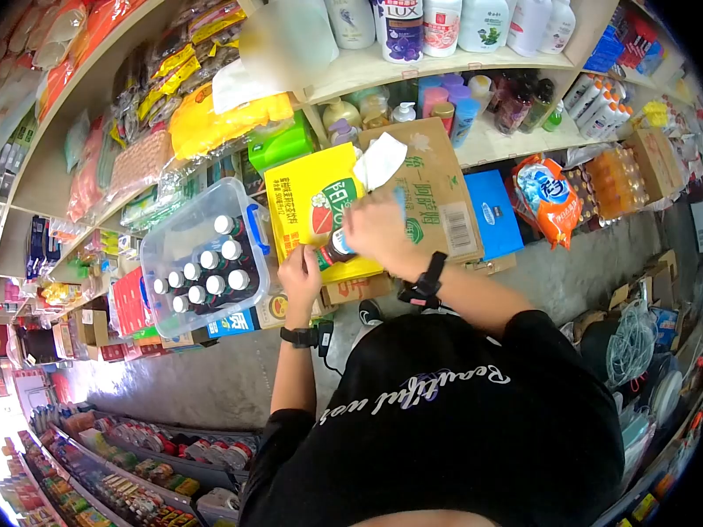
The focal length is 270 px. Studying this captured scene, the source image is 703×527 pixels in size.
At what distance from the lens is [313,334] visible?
486mm

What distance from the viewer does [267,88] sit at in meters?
0.45

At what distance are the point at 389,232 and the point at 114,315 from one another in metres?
1.19

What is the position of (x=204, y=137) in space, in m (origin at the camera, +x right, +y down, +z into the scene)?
(-0.305, -0.268, 0.460)

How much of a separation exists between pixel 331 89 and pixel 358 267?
1.249 ft

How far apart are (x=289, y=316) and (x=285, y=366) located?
0.303 feet

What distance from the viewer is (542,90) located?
538 millimetres

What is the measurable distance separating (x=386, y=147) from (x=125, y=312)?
3.584ft

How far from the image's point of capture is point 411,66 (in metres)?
0.46

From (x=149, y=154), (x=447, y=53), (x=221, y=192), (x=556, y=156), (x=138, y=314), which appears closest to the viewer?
(x=447, y=53)

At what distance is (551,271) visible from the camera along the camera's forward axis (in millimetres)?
1251

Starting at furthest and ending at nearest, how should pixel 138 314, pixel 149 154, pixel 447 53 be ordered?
pixel 138 314 → pixel 149 154 → pixel 447 53

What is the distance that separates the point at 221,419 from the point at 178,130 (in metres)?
1.67

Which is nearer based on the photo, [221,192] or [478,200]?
[221,192]

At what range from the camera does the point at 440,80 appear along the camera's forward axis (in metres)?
0.59

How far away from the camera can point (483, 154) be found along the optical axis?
789 millimetres

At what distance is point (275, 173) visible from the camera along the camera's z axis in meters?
0.54

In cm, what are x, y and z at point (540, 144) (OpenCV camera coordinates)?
(68.2, -41.6, 71.6)

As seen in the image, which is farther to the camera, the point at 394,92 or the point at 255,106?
the point at 394,92

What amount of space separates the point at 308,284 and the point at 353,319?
0.98 m

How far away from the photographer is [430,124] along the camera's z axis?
0.54 metres

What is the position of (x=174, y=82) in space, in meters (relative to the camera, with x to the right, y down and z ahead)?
(-0.387, -0.411, 0.403)

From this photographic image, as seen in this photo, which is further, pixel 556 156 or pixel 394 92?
pixel 556 156
